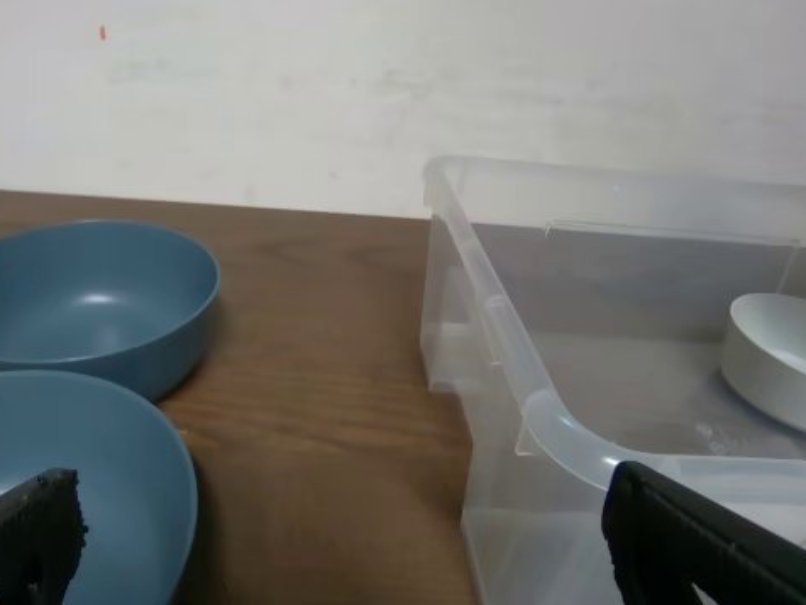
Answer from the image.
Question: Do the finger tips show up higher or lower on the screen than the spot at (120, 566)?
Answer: higher

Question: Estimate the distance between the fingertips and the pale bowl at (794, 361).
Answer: 40 cm

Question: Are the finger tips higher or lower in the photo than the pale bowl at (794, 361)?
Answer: lower

